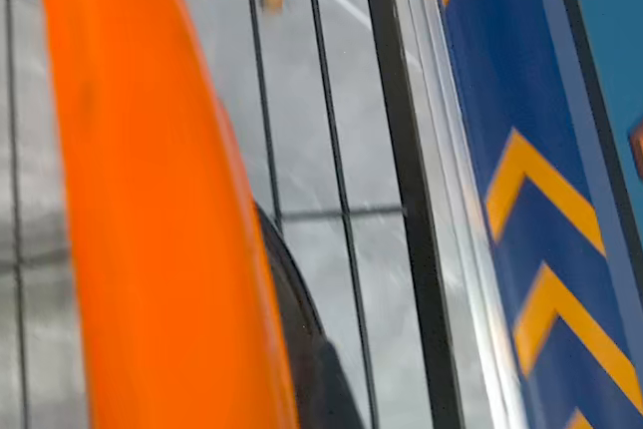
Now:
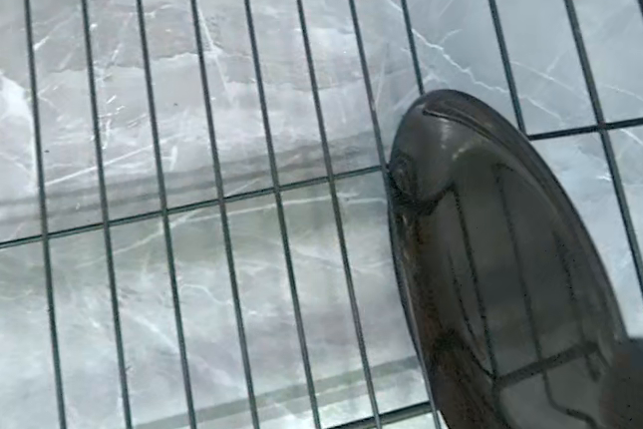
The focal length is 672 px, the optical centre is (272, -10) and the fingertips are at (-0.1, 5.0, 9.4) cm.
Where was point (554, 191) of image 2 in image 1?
[292, 284]
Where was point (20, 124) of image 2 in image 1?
out of view
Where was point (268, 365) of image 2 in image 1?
out of view
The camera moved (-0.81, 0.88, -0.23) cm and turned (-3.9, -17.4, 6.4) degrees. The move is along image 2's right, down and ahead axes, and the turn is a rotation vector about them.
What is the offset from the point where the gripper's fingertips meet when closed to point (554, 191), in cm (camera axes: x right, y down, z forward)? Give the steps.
In image 1: (292, 284)
Lens distortion: small, but non-square pixels can throw off triangulation
Depth: about 21.3 cm
Right of the camera: about 9.0 cm
Down from the camera: about 6.0 cm
From the fingertips = (right, down, depth) - fingertips = (9.0, 6.0, 21.3) - (-0.1, 5.0, 9.4) = (9.1, 1.0, 11.9) cm
Between the fingers? no
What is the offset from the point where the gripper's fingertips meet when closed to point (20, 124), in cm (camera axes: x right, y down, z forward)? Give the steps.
In image 1: out of view, so can't triangulate
Depth: about 32.5 cm
Right of the camera: about -12.2 cm
Down from the camera: about 6.0 cm
From the fingertips = (right, down, depth) - fingertips = (-12.2, 6.0, 32.5) - (-0.1, 5.0, 9.4) = (-12.1, 1.0, 23.1) cm
Between the fingers? no
